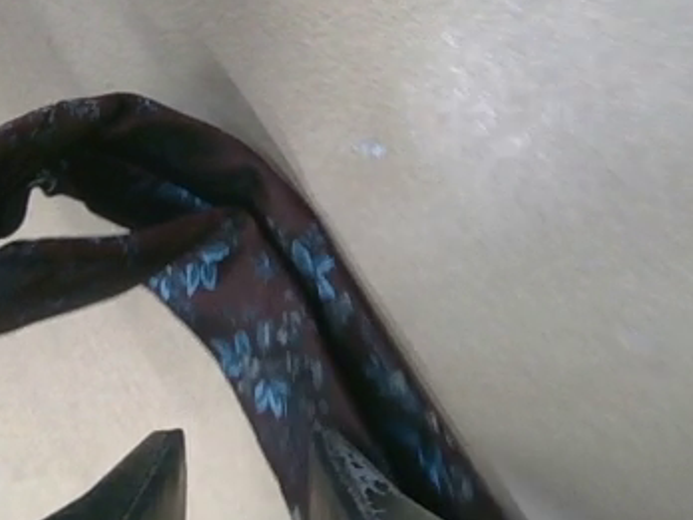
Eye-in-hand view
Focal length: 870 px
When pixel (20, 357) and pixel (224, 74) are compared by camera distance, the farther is pixel (20, 357).
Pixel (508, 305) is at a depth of 14.7 cm.
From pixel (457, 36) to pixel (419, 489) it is 8.0 cm.
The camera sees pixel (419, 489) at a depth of 16.0 cm.
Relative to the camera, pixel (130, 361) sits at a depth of 21.3 cm.
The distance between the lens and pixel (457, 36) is 14.1 cm.
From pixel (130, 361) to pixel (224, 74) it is 8.0 cm.
